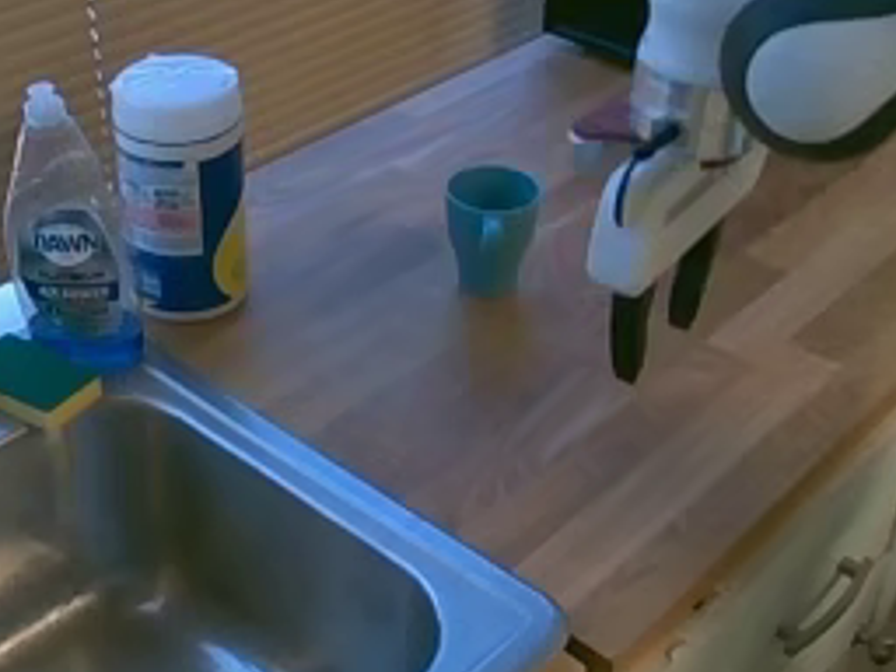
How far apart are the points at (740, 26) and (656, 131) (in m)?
0.127
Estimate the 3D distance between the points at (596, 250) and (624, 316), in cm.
8.2
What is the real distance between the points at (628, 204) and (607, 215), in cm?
1.6
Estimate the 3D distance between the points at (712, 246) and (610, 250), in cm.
15.7
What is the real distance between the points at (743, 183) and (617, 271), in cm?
16.2
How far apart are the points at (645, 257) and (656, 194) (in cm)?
4.4
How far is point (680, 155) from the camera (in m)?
0.876
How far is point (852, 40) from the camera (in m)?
0.709
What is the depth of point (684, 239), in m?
0.913
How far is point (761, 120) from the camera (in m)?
0.749
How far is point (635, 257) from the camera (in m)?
0.859
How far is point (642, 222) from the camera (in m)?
0.849
